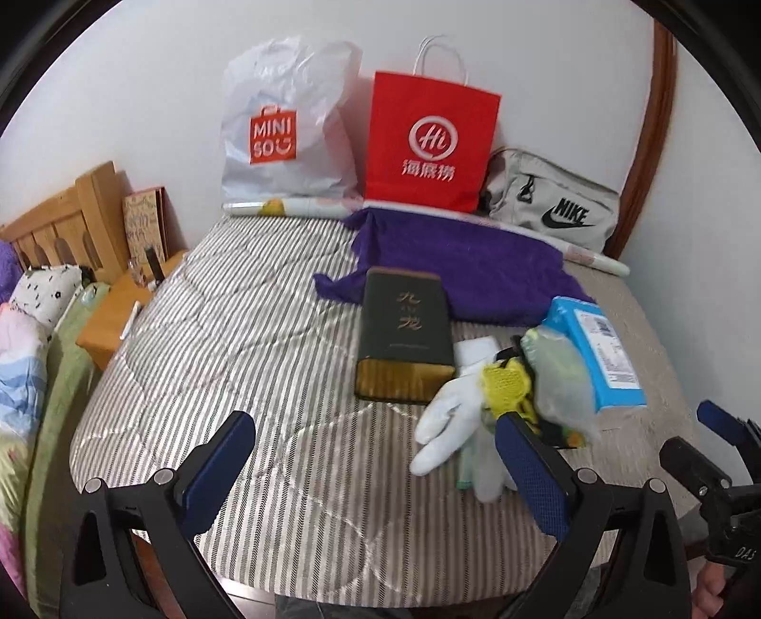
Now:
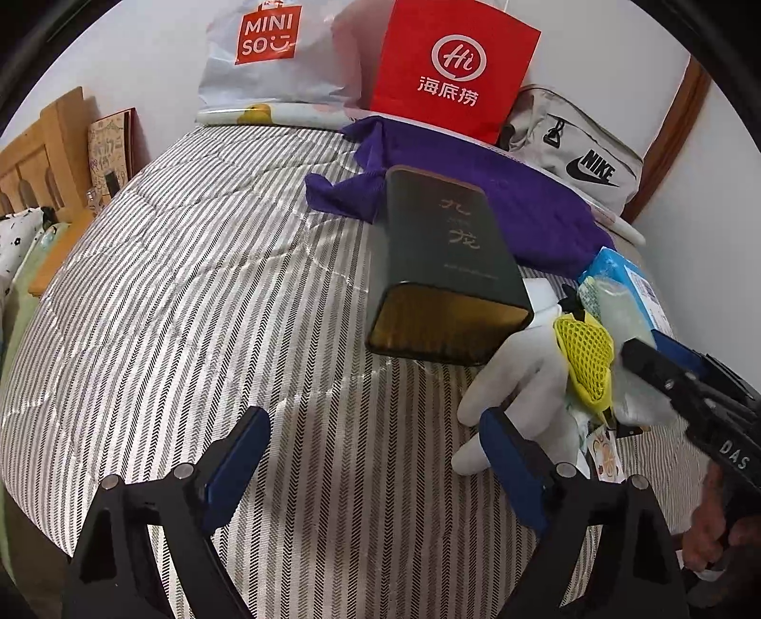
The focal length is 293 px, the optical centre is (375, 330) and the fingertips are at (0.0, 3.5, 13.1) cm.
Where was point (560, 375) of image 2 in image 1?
[475, 407]
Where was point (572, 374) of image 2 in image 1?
[489, 406]
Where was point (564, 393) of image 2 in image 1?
[480, 418]
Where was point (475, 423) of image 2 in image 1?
[425, 442]
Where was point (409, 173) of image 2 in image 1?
[380, 274]
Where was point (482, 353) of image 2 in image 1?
[430, 396]
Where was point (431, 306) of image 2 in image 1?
[393, 369]
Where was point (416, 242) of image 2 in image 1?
[377, 330]
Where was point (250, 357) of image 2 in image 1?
[282, 403]
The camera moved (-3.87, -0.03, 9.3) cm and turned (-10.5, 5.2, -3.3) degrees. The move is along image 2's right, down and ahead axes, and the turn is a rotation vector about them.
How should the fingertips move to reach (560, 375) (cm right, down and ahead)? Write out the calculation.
Match in image 1: (475, 407)
Lens distortion: too large to triangulate
Depth by eye ~ 12.2 cm
Right of the camera ~ 9.1 cm
Down from the camera ~ 2.2 cm
Offset = (right, down, depth) - fingertips = (9.1, 2.2, 12.2) - (0.0, 3.5, 13.1) = (9.1, -1.3, -0.9) cm
Would the fingertips close on that exact spot? no
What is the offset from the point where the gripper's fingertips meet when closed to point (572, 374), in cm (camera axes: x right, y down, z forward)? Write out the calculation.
Match in image 1: (489, 406)
Lens distortion: too large to triangulate
Depth by eye ~ 12.6 cm
Right of the camera ~ 10.3 cm
Down from the camera ~ 2.3 cm
Offset = (right, down, depth) - fingertips = (10.3, 2.3, 12.6) - (0.0, 3.5, 13.1) = (10.3, -1.2, -0.5) cm
Would the fingertips close on that exact spot? no
